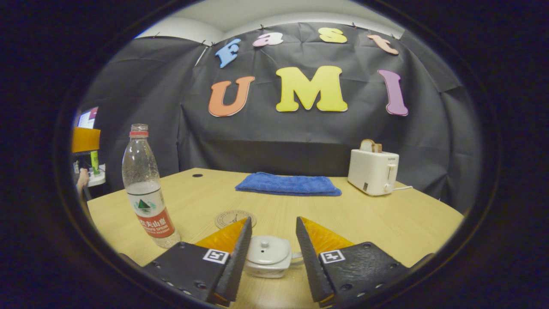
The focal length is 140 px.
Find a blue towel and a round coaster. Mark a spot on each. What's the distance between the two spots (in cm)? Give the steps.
Blue towel: pixel (262, 183), depth ≈ 49.5 cm
Round coaster: pixel (231, 216), depth ≈ 30.5 cm
Difference in the image plane ≈ 9.0 cm
Depth difference = 49.5 − 30.5 = 19.0 cm
Straight-line distance = √(difference in the image plane² + depth difference²) = √(9.0² + 19.0²) = 21.0 cm
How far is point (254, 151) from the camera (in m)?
0.752
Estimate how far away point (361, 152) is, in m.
0.476
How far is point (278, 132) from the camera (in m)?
0.700
